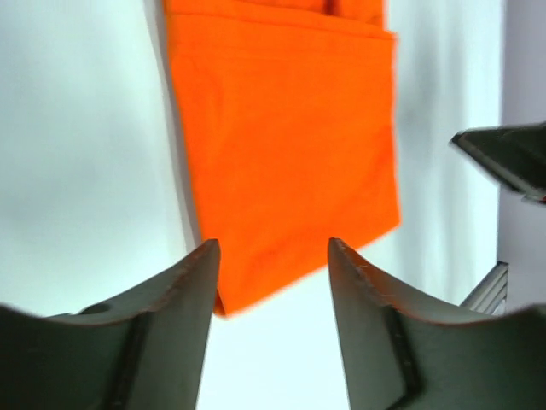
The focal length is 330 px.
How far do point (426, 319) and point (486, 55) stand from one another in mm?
565

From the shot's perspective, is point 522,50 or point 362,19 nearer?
point 362,19

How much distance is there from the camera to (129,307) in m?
0.075

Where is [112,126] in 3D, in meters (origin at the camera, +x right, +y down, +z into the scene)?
(-0.089, -0.044, 0.180)

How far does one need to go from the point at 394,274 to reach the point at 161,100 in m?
0.319

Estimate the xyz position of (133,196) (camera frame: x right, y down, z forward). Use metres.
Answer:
(-0.082, -0.006, 0.191)

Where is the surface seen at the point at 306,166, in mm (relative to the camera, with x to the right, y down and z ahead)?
(25, -33, 267)

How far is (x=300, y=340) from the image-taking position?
300 mm

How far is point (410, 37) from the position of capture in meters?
0.353

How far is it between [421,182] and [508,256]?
16.02 inches

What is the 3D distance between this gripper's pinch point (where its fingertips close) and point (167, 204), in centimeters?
8.7

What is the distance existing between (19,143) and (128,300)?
0.406ft

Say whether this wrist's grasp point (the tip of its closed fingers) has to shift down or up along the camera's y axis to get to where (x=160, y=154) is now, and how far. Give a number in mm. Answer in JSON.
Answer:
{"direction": "up", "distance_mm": 50}

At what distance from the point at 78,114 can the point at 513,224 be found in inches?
28.69

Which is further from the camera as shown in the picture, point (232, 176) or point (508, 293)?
point (508, 293)

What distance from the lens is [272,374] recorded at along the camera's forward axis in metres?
0.282

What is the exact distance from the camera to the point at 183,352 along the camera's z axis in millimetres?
94

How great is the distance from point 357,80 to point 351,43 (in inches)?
1.21

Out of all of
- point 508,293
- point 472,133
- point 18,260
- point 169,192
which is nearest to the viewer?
point 18,260

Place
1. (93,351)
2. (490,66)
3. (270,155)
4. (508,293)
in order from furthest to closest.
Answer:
(508,293)
(490,66)
(270,155)
(93,351)

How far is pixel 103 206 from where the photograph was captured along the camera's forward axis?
0.596 feet

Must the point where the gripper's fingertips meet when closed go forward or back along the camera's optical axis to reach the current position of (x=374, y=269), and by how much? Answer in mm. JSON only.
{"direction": "back", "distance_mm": 43}

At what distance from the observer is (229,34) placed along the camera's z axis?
20.6 cm

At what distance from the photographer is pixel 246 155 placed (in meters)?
0.230

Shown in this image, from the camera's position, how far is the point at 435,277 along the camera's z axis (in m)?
0.466

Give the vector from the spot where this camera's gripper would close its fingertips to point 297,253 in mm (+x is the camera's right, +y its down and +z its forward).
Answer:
(19, 19, 121)

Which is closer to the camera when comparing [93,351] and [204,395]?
[93,351]
